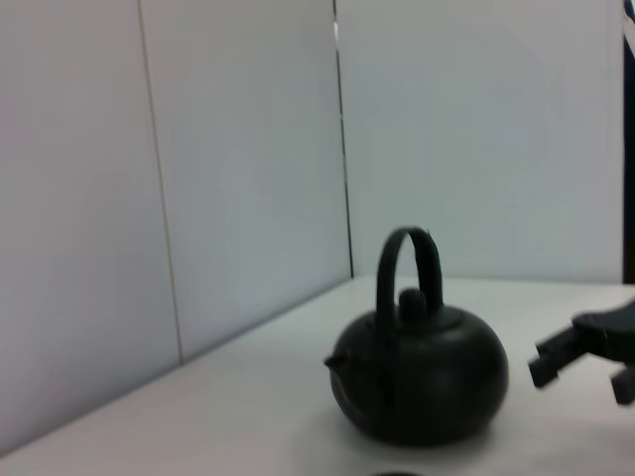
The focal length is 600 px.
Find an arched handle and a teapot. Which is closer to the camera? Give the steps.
Arched handle: at (427, 253), depth ≈ 48.6 cm
Teapot: at (420, 374), depth ≈ 41.2 cm
Depths: 41.2 < 48.6
Answer: teapot
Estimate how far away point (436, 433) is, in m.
0.417
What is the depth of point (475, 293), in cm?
84.1
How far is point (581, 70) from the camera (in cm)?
80.1
